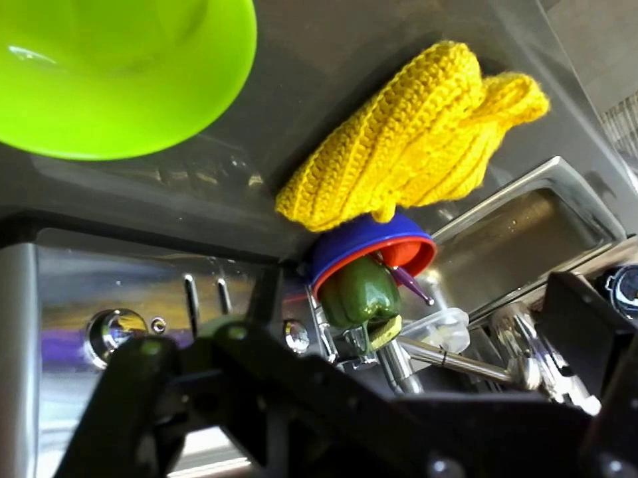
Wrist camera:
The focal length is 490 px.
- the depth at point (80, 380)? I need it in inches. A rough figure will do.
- 11 inches.
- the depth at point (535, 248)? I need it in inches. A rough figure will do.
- 41 inches.
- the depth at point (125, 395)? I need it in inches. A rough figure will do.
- 4 inches.
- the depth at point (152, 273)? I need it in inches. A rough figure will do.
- 14 inches.
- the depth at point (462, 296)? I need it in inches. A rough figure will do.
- 45 inches.
